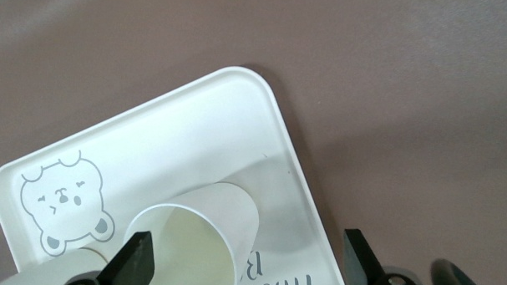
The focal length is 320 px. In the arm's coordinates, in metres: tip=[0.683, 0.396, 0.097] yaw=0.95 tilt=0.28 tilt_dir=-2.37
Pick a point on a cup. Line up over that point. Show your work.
Cup: pixel (203, 229)
Spot straight below the gripper: (287, 184)
Offset right in the picture ≈ -0.066 m
Offset up in the picture ≈ -0.036 m
Picture right, in the arm's axes = (cos(yaw), sin(yaw)) = (cos(0.95), sin(0.95)) = (0.582, 0.813)
Picture up, in the arm's axes = (-sin(yaw), cos(yaw)) = (-0.813, 0.582)
Move = offset right × picture right + offset up × picture up = -0.066 × (0.582, 0.813) + (-0.036) × (-0.813, 0.582) = (-0.009, -0.075) m
New position = tip + move = (0.683, 0.396) + (-0.009, -0.075) = (0.674, 0.321) m
Distance to move = √((-0.009)² + (-0.075)²) = 0.076 m
Lined up before moving (within 0.02 m)? 0.076 ≥ 0.02, so no
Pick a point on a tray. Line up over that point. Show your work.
Tray: pixel (73, 195)
Spot straight below the gripper: (287, 184)
Offset right in the picture ≈ -0.211 m
Offset up in the picture ≈ -0.022 m
Picture right, in the arm's axes = (cos(yaw), sin(yaw)) = (cos(0.95), sin(0.95)) = (0.582, 0.813)
Picture up, in the arm's axes = (-sin(yaw), cos(yaw)) = (-0.813, 0.582)
Move = offset right × picture right + offset up × picture up = -0.211 × (0.582, 0.813) + (-0.022) × (-0.813, 0.582) = (-0.105, -0.184) m
New position = tip + move = (0.683, 0.396) + (-0.105, -0.184) = (0.578, 0.212) m
Distance to move = √((-0.105)² + (-0.184)²) = 0.212 m
Lined up before moving (within 0.02 m)? 0.212 ≥ 0.02, so no
